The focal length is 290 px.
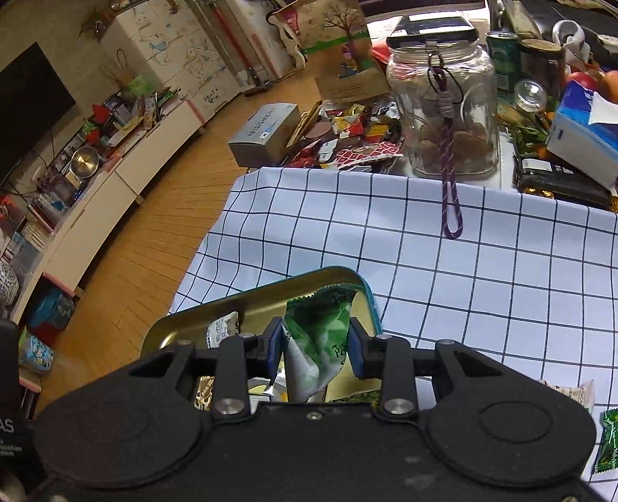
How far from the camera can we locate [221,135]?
1687 mm

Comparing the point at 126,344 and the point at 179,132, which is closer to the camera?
the point at 126,344

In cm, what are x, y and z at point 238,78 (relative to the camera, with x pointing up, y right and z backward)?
(151.7, -67.9, -210.0)

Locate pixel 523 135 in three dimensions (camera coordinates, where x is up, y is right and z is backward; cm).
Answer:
(15.4, 26.9, -27.9)

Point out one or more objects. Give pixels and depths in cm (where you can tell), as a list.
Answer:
- checked cloth [483, 247]: 25.5 cm
- purple cord [448, 185]
- grey box [264, 133]: 43.2 cm
- tissue pack [583, 139]
- glass jar [475, 116]

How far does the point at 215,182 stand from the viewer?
1.282 metres

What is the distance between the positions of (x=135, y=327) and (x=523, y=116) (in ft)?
4.018

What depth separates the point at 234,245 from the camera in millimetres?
380

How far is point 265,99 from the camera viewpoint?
1824 millimetres

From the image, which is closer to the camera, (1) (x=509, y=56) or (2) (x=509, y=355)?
(2) (x=509, y=355)

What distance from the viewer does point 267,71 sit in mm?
1985

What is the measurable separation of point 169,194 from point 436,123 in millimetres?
1537

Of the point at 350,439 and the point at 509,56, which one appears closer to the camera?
the point at 350,439

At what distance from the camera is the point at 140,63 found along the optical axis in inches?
58.25

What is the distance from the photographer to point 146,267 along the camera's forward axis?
3.575ft

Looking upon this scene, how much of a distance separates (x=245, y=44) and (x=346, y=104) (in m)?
1.966

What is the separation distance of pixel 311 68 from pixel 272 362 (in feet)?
1.849

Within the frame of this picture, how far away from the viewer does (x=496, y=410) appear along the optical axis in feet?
0.157
